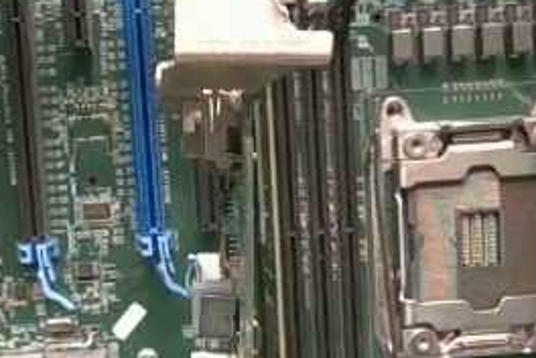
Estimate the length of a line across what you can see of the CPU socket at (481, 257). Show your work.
True size ≈ 8.4 cm
Endpoints: (473, 121), (487, 357)
Apparent size = √((487 − 473)² + (357 − 121)²) = 236 px
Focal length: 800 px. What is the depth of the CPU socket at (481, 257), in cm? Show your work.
Depth = focal length × true size ÷ apparent size = 800 × 8.4 ÷ 236 = 28.5 cm
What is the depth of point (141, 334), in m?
0.29
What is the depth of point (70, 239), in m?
0.28
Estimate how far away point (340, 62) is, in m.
0.28
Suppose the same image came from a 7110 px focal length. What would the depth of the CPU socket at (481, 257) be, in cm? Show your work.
Depth = focal length × true size ÷ apparent size = 7110 × 8.4 ÷ 236 = 253.1 cm
